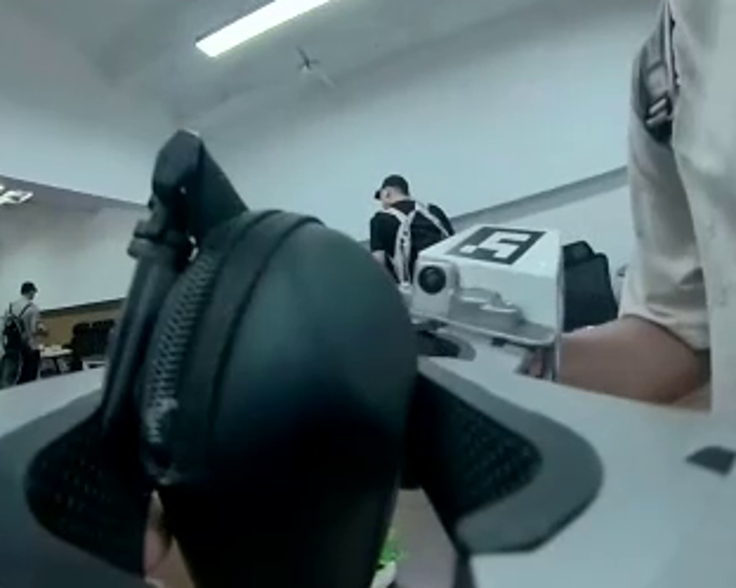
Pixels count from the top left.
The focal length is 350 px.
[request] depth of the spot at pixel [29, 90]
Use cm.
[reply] 147.7cm
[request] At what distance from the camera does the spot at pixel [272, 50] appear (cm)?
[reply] 253.1cm
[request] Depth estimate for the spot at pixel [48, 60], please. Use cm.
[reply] 156.5cm
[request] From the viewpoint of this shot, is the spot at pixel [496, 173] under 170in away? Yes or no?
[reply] yes
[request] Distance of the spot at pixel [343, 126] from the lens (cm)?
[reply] 307.2cm
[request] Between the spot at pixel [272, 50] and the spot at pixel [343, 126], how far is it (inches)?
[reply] 38.1in
